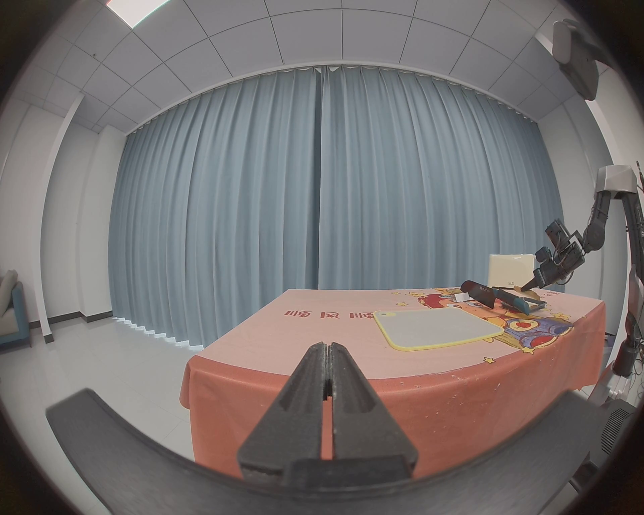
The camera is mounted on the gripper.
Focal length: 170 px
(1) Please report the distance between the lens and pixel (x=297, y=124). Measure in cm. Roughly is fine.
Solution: 125 cm
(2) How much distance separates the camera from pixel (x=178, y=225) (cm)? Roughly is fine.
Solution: 135 cm
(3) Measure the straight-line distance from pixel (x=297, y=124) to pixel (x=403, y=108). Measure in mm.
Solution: 966 mm
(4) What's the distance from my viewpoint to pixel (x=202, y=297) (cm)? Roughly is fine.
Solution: 134 cm
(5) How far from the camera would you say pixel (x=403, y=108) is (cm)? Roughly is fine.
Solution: 120 cm
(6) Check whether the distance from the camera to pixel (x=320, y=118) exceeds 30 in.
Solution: yes
